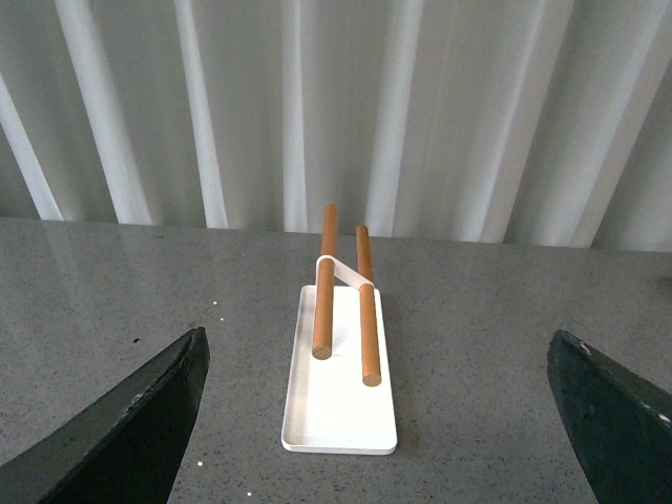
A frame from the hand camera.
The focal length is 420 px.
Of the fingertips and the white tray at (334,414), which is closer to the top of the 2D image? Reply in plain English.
The fingertips are closer to the top edge than the white tray at (334,414).
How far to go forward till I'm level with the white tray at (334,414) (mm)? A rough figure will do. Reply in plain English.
203 mm along the approach axis.
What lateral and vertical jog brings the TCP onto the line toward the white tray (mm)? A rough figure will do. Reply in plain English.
10 mm left and 269 mm down in the gripper frame.
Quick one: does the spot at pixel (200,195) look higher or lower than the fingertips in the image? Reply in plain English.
The spot at pixel (200,195) is higher in the image.
